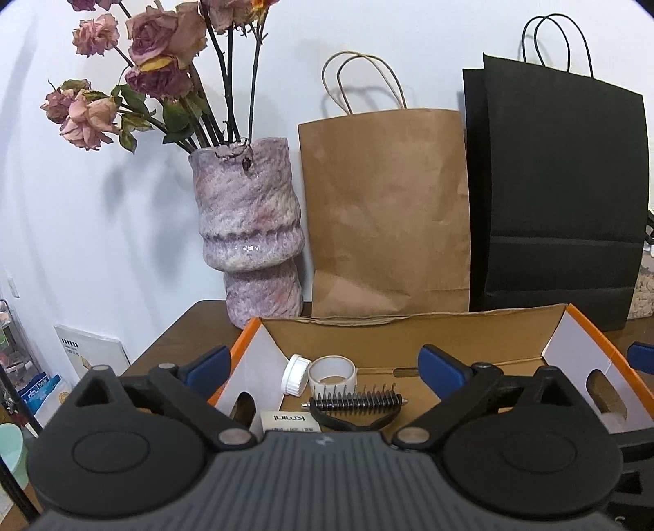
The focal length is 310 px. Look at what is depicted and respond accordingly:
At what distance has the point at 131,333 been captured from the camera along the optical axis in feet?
2.08

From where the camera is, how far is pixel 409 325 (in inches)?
10.80

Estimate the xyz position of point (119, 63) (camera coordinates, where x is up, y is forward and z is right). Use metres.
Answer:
(0.399, 0.376, -0.392)

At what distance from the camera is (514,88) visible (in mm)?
228

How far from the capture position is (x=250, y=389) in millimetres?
233

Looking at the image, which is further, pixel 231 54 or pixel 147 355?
pixel 147 355

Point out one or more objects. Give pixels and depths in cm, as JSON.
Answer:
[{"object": "grooming rake", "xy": [355, 404], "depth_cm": 23.6}, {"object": "tape roll", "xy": [332, 369], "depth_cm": 28.4}, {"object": "cardboard box", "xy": [408, 327], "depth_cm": 27.6}]

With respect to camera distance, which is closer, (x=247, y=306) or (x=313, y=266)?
(x=247, y=306)

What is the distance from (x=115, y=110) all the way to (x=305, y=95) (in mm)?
249

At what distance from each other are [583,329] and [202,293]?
570 mm

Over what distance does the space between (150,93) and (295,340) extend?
0.933 feet

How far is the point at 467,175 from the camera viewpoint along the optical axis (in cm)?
31.7

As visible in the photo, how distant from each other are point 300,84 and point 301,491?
437mm

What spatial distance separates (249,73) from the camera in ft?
1.20

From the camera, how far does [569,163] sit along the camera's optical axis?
0.778 feet

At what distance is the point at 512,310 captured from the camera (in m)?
0.25

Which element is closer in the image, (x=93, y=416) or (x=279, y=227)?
(x=93, y=416)

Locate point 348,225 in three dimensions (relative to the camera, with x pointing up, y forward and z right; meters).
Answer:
(0.057, 0.368, 0.028)
